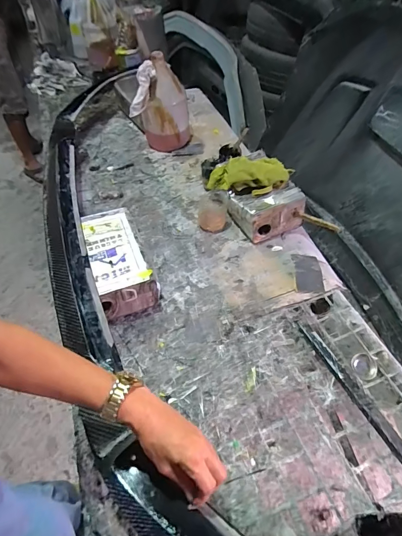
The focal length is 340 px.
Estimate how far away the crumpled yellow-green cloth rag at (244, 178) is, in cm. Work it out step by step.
Endpoints: (213, 170), (289, 180)
Physical span ≈ 20.7 cm
Span in pixels = √((289 − 213)² + (180 − 170)²) = 77 px
Depth = focal length × physical span / span in pixels = 340 × 20.7 / 77 = 91.4 cm
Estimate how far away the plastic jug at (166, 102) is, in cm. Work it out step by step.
Endpoints: (157, 51), (170, 152)
Physical span ≈ 33.9 cm
Span in pixels = √((170 − 157)² + (152 − 51)²) = 102 px
Depth = focal length × physical span / span in pixels = 340 × 33.9 / 102 = 113.0 cm
